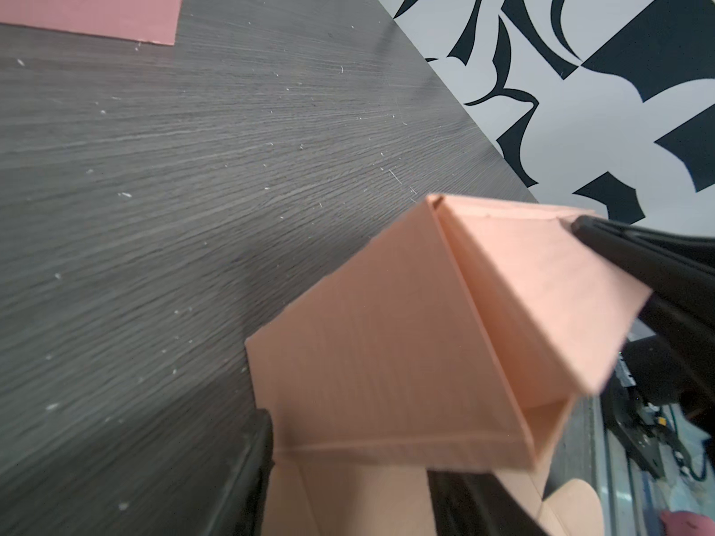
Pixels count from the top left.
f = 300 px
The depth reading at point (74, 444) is eight centimetres.
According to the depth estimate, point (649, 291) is nine centimetres from the camera.
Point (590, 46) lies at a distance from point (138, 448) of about seventy-one centimetres.
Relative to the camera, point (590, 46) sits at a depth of forty-eight centimetres.
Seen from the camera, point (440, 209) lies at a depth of six centimetres.
